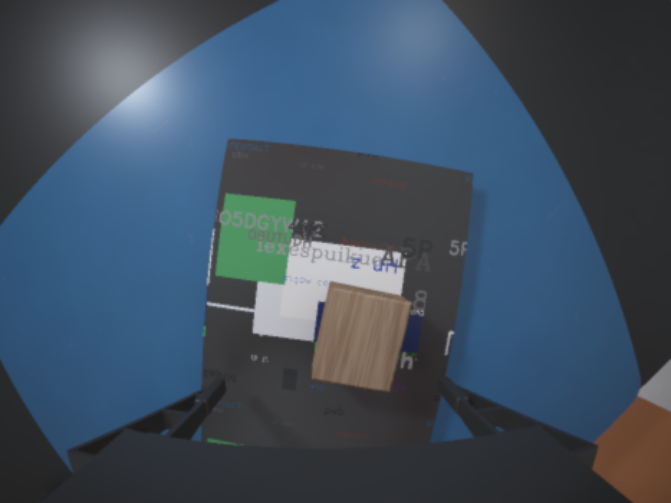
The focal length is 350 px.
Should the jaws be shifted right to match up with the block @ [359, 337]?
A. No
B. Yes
B. Yes
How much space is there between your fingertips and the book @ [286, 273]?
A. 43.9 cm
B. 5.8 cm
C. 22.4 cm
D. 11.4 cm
B. 5.8 cm
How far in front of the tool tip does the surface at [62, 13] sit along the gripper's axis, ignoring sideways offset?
1.5 cm
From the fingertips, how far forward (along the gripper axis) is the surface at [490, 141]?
2.5 cm
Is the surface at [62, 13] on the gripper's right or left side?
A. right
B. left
B. left
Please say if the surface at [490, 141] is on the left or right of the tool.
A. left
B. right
B. right
